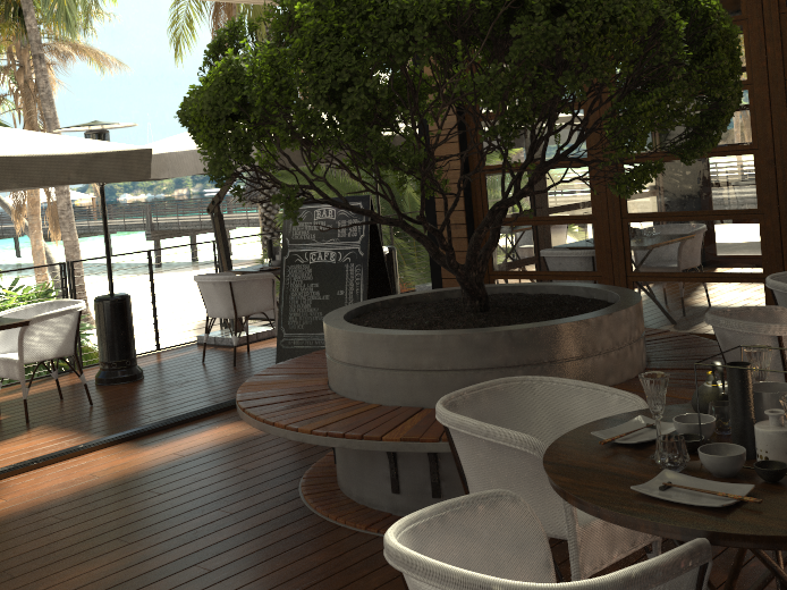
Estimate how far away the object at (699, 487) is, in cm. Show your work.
Edges: (631, 487), (753, 487)
Real size ≈ 29.2 cm
Size in the image = 753 - 631 = 122 px
Focal length ≈ 1010 px
Depth = focal length * real size / size in the image = 1010 * 29.2 / 122 = 241.7 cm
